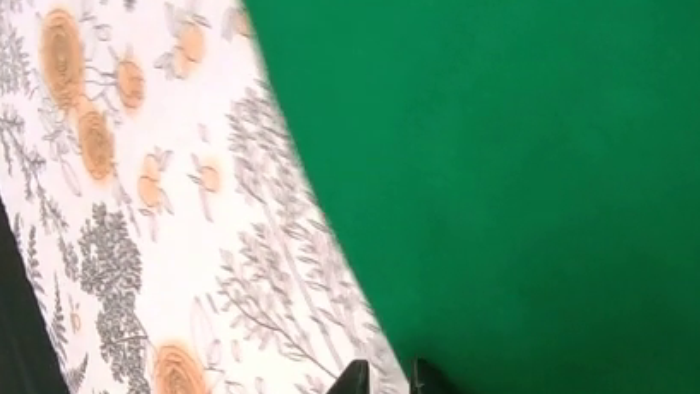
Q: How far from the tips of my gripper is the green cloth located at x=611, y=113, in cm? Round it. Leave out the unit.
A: 7
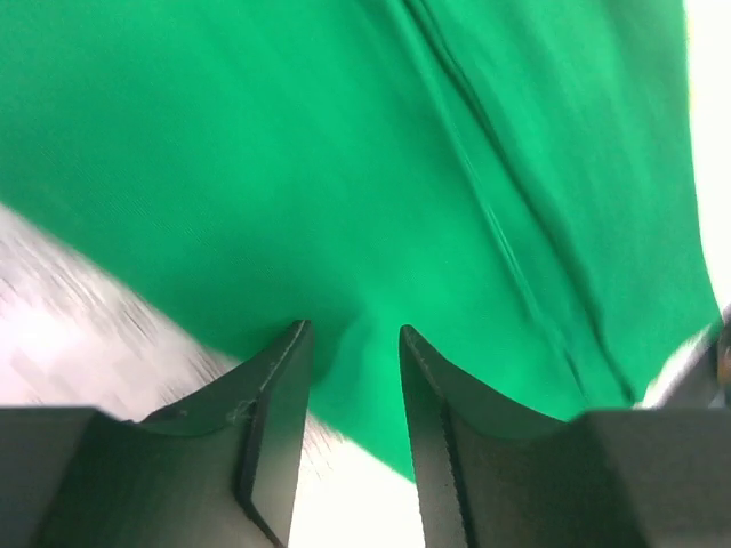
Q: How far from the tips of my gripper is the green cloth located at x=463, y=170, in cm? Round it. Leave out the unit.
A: 8
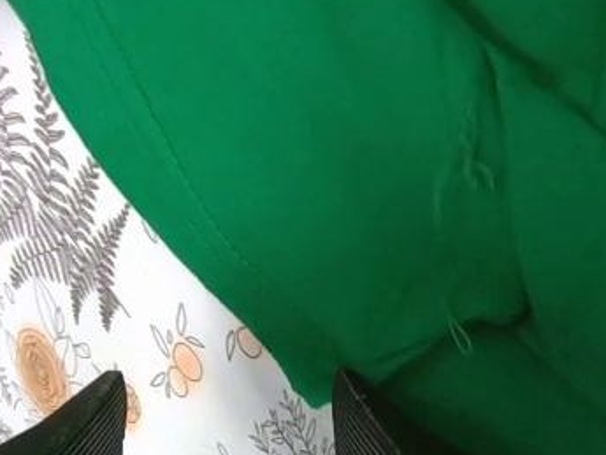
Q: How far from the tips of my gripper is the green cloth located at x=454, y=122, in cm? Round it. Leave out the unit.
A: 7
